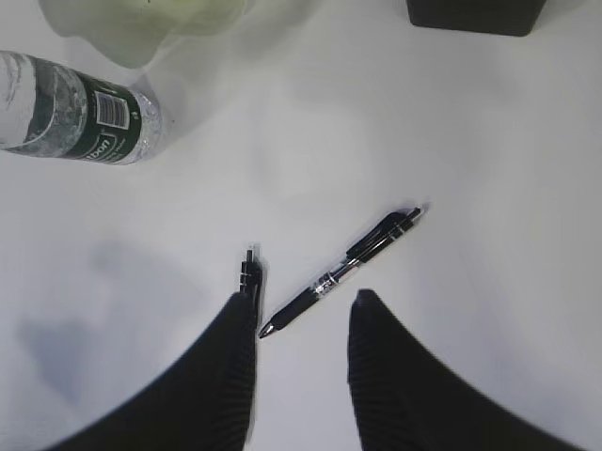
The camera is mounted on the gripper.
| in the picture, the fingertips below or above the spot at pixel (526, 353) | Above. |
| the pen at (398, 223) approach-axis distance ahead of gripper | 170 mm. |
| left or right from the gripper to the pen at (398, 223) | Right. |
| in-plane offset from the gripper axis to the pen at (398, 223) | 69 mm to the right, 61 mm down. |
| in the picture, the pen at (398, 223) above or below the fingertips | Above. |
